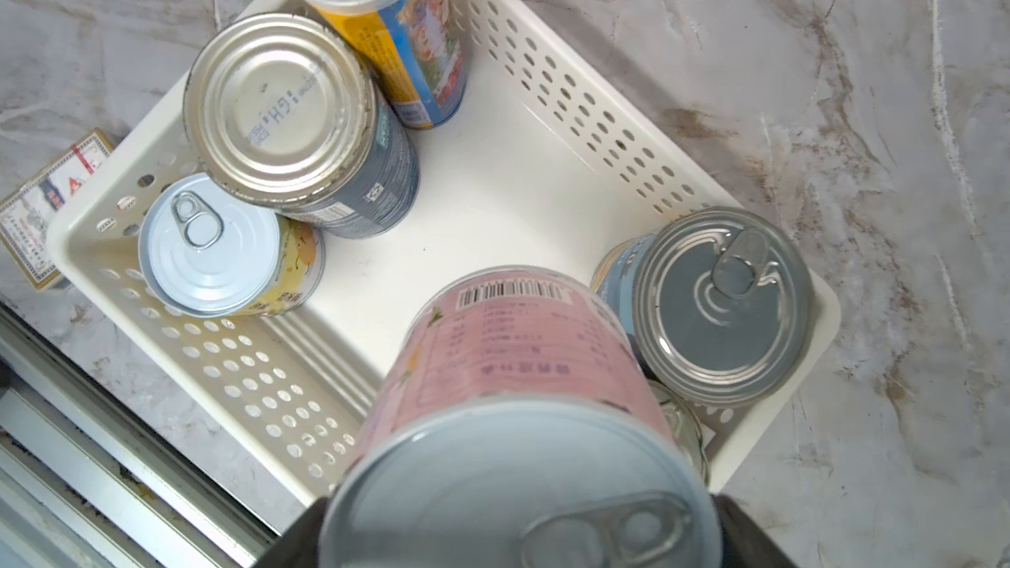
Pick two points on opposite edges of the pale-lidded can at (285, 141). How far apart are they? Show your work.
Physical size ≈ 8.0 cm
Edges: (218, 184), (375, 86)
Size in pixels = sqrt((375 - 218)^2 + (184 - 86)^2) = 185 px
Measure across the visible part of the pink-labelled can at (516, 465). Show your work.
Physical size ≈ 5.7 cm
Edges: (353, 465), (689, 465)
Size in pixels = 689 - 353 = 336 px
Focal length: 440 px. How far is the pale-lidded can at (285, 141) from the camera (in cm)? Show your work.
Distance = focal length * physical size / size in pixels = 440 * 8.0 / 185 = 19.0 cm
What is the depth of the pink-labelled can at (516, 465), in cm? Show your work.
Distance = focal length * physical size / size in pixels = 440 * 5.7 / 336 = 7.5 cm
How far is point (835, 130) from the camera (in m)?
0.326
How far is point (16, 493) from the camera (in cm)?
28.8
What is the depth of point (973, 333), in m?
0.321
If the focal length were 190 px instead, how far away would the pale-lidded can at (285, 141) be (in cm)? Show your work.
Distance = focal length * physical size / size in pixels = 190 * 8.0 / 185 = 8.2 cm
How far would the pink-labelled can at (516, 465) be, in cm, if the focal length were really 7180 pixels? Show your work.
Distance = focal length * physical size / size in pixels = 7180 * 5.7 / 336 = 121.8 cm
